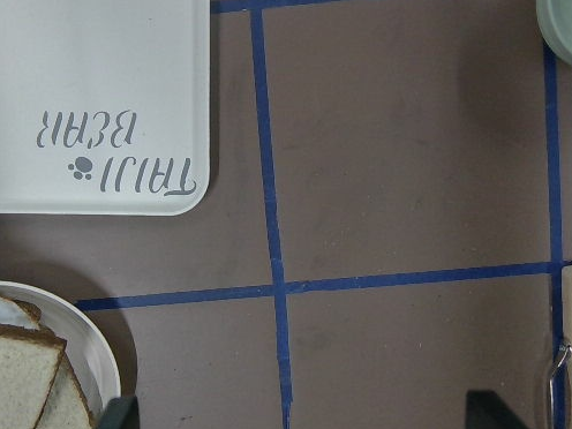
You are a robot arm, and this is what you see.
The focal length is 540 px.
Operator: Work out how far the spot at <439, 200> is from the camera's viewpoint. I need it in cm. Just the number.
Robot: 46
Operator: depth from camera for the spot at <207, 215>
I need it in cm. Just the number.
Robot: 45
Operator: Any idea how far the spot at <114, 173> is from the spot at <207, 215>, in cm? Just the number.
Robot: 8
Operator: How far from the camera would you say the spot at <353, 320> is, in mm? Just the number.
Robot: 466
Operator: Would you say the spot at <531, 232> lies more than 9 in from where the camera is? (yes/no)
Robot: Yes.
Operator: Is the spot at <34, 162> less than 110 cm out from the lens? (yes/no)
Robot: Yes.
